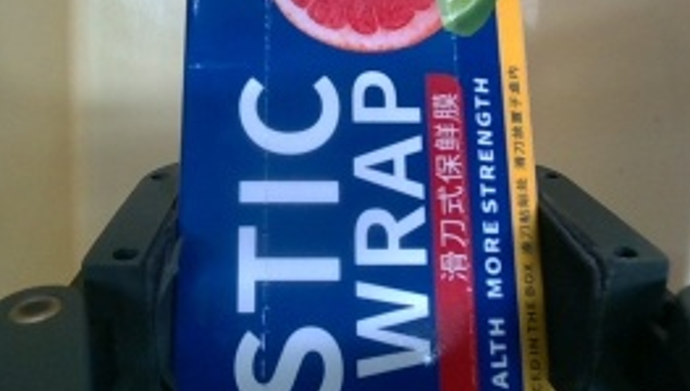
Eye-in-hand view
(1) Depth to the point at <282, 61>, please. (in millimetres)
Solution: 84 millimetres
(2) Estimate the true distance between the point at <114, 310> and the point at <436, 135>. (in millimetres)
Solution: 51 millimetres
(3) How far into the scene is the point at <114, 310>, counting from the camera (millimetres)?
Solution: 71 millimetres
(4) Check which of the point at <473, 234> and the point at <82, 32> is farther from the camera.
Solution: the point at <82, 32>
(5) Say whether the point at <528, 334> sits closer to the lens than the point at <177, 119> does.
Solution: yep
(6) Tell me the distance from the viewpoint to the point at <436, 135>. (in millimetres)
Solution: 86 millimetres
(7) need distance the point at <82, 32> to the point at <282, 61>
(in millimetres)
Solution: 159 millimetres
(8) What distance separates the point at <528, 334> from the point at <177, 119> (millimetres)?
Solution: 178 millimetres
